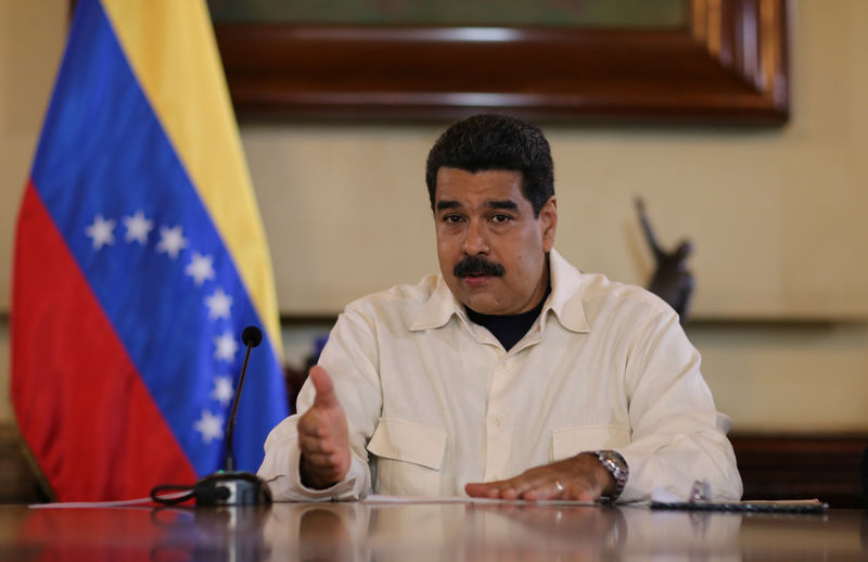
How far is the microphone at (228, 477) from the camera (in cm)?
340.0
